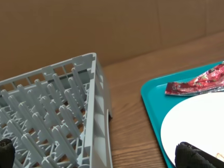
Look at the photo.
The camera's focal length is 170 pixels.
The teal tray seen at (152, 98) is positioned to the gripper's right.
